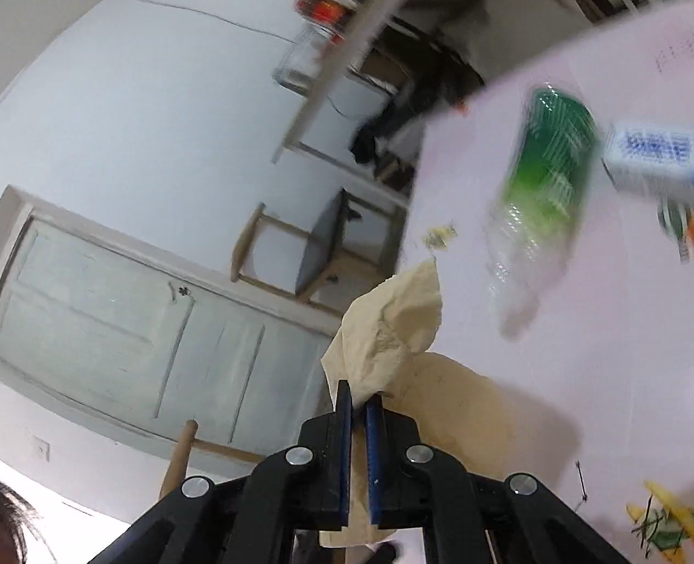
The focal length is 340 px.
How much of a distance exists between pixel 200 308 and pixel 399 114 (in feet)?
4.197

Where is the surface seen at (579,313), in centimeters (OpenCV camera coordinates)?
(18.1, 2.1, 21.6)

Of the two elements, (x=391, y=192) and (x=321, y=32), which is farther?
(x=391, y=192)

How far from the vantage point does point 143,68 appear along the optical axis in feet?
4.545

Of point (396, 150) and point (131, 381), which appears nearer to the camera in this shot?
point (396, 150)

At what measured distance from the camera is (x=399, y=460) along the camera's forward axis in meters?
0.075

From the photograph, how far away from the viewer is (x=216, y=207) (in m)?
1.452

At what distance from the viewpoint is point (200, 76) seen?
1520 mm

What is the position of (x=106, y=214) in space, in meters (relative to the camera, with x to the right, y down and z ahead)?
(-1.117, -0.338, 1.247)

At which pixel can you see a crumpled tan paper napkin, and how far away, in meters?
(402, 325), 0.106 meters

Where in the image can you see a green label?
(549, 167)

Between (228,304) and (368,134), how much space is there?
3.529 feet

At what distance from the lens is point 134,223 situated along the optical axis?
1.297 m

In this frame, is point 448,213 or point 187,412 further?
point 187,412

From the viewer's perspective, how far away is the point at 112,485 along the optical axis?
1.039m

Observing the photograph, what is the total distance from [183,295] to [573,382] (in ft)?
5.543

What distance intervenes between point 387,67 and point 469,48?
630 millimetres

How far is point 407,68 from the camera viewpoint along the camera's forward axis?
4.347 feet

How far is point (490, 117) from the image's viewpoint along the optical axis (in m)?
0.445
